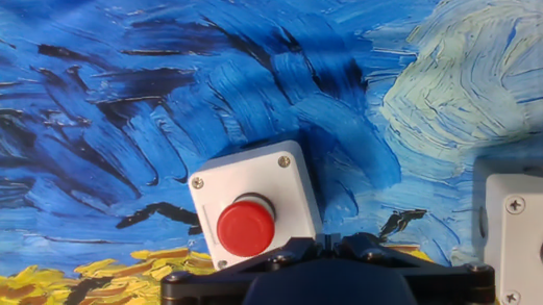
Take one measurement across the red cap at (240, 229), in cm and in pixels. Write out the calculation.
True span ≈ 3.3 cm
Edges: (217, 229), (274, 229)
Span in pixels = 274 - 217 = 57 px
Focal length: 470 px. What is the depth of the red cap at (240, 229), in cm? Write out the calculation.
Depth = focal length · true span / span in pixels = 470 · 3.3 / 57 = 27.2 cm
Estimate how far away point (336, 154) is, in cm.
36.3
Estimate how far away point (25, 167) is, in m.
0.38
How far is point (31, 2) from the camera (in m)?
0.35
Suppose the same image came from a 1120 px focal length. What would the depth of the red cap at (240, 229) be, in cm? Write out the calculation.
Depth = focal length · true span / span in pixels = 1120 · 3.3 / 57 = 64.8 cm
